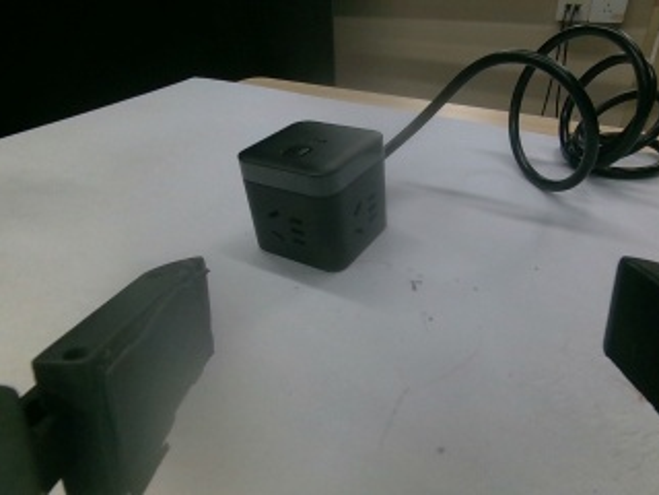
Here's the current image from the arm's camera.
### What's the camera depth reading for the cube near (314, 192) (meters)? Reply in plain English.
The distance from the camera to the cube near (314, 192) is 0.209m.

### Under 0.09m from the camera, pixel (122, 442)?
yes

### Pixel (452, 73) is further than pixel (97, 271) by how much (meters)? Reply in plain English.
Relative to pixel (97, 271), pixel (452, 73) is further back by 1.187m.

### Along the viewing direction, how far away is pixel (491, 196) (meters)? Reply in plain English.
From the look of it, pixel (491, 196) is 0.281m from the camera.

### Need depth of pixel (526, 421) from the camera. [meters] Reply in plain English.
From the look of it, pixel (526, 421) is 0.152m from the camera.

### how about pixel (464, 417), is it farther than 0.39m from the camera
no

